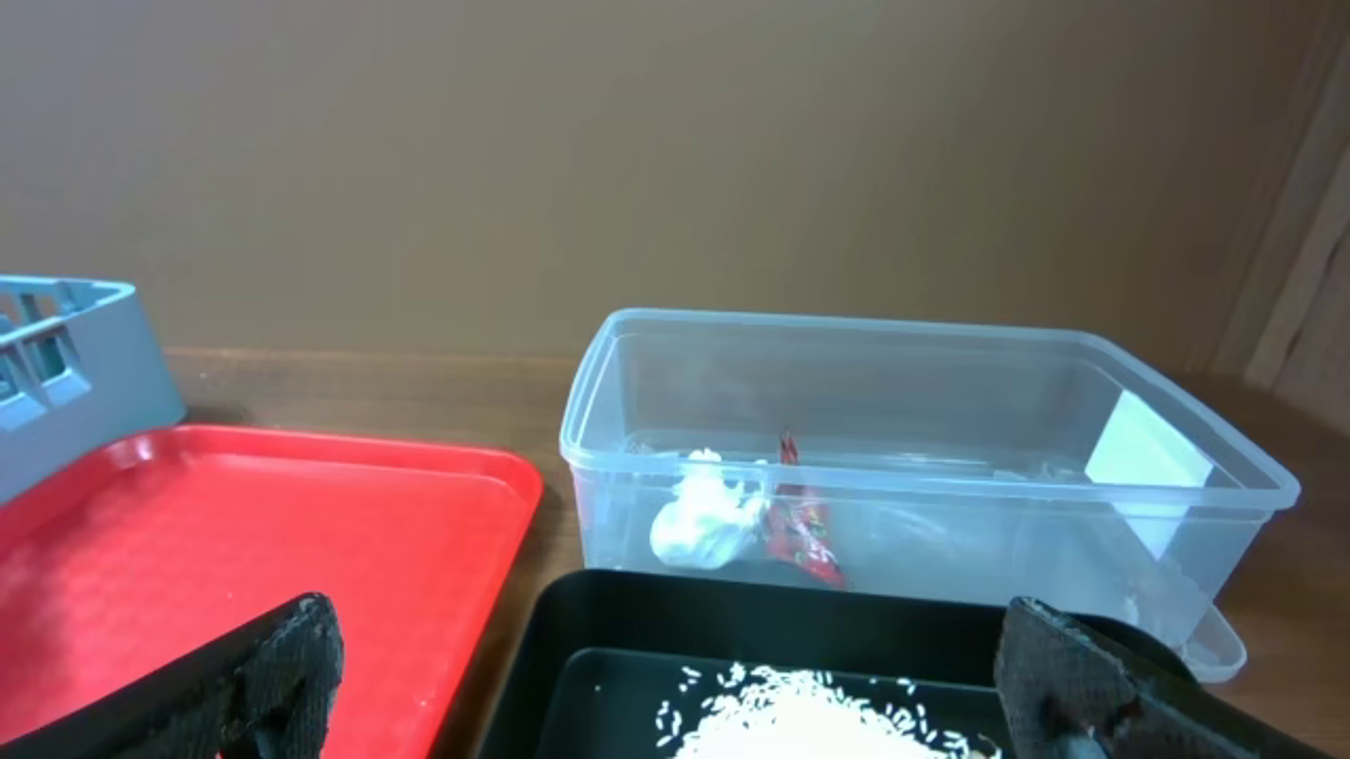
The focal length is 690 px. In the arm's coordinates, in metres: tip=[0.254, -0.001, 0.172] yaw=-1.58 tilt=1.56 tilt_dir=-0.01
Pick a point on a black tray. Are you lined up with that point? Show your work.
Black tray: pixel (625, 625)
Going straight down, the gripper lands: below the image
Error right in the image ≈ -0.015 m
Error up in the image ≈ 0.169 m
Image right, in the arm's axes = (cos(yaw), sin(yaw)) = (cos(-1.58), sin(-1.58)) = (-0.009, -1.000)
Image up, in the arm's axes = (-sin(yaw), cos(yaw)) = (1.000, -0.009)
Move = error right · image right + error up · image up = -0.015 · (-0.009, -1.000) + 0.169 · (1.000, -0.009) = (0.169, 0.013) m
Goal = tip + move = (0.254, -0.001) + (0.169, 0.013) = (0.423, 0.012) m
Length of the move = √(0.169² + 0.013²) = 0.169 m
Lined up (within 0.02 m)? 0.169 ≥ 0.02, so no
